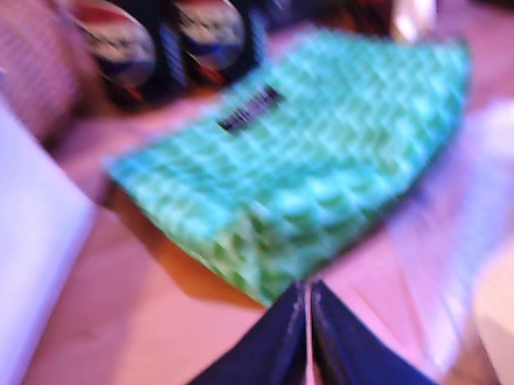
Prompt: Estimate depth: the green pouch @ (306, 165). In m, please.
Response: approximately 0.327 meters

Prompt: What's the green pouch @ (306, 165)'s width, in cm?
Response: approximately 21.9 centimeters

